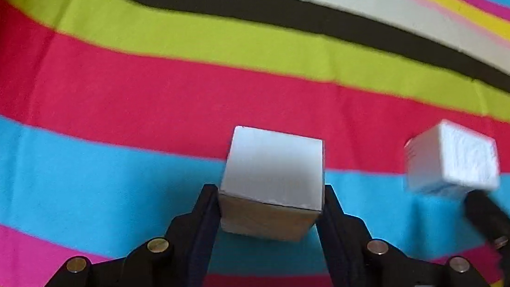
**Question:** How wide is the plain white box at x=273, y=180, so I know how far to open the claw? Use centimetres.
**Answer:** 3.9 cm

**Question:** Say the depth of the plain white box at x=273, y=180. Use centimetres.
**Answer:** 10.6 cm

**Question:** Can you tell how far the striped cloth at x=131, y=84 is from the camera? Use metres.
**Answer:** 0.164 m

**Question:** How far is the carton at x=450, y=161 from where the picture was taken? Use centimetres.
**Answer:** 14.9 cm

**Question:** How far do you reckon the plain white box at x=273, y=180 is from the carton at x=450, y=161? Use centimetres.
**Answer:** 12.0 cm

